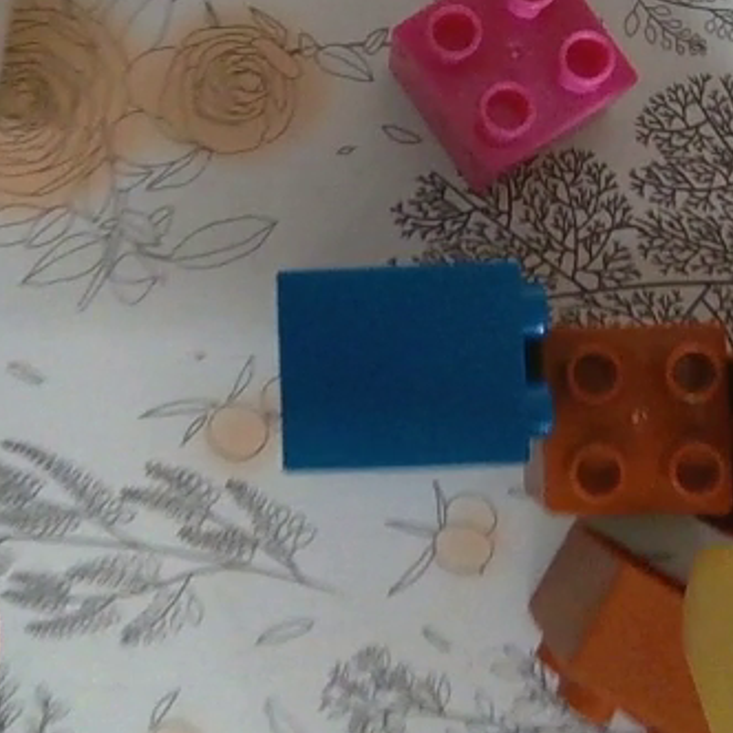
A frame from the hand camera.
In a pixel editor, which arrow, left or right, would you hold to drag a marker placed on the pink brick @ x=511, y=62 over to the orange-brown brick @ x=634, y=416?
Right

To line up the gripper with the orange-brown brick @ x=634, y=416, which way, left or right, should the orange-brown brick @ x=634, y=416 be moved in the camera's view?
Left

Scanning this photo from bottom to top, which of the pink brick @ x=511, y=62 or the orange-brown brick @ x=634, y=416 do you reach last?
The pink brick

